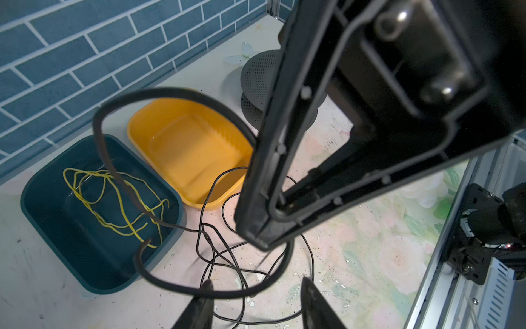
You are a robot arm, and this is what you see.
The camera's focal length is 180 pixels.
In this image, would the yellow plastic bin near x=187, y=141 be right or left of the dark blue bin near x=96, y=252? right
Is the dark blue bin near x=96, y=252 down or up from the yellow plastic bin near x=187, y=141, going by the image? down
